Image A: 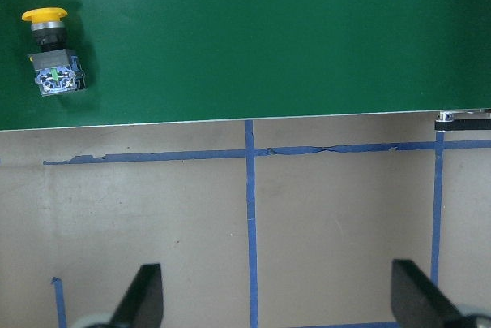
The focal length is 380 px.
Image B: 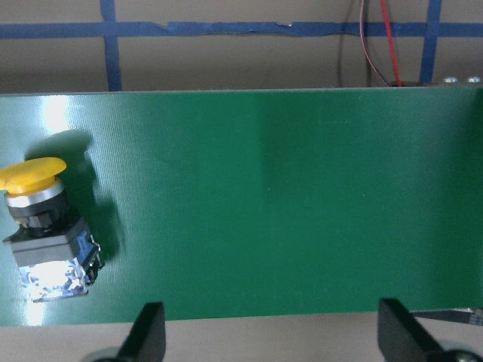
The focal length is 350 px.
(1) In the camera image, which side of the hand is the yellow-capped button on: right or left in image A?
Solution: left
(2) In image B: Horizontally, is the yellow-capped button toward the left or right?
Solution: left
